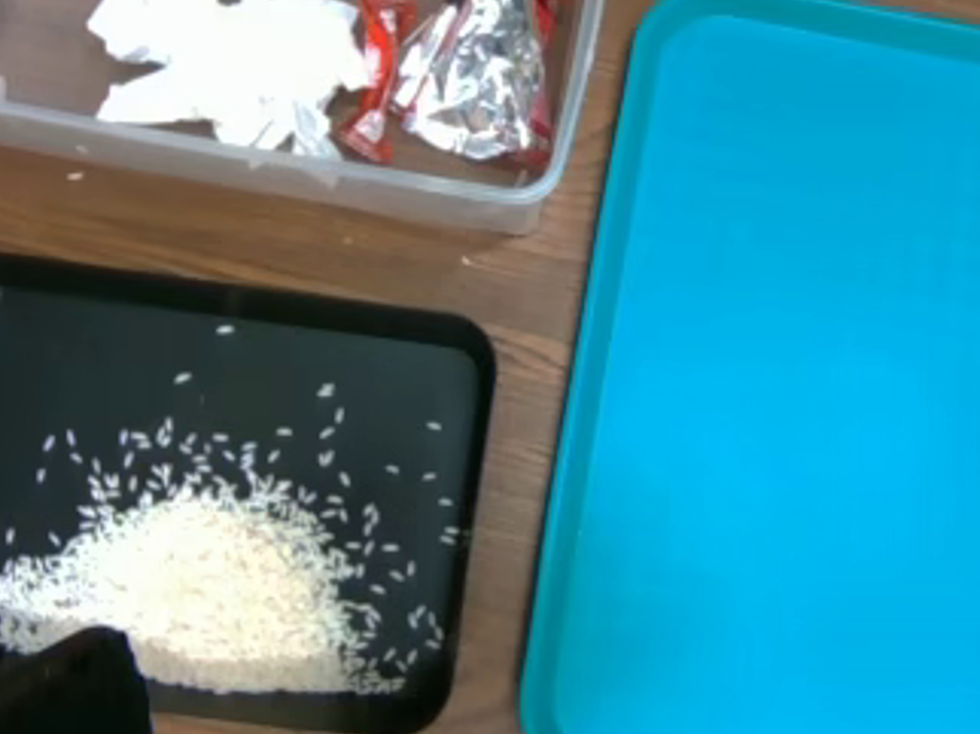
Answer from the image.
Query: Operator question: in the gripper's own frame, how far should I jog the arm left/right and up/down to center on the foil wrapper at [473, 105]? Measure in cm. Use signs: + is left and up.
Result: (7.1, -4.3)
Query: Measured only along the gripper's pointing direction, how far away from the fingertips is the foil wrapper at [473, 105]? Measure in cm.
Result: 42.0
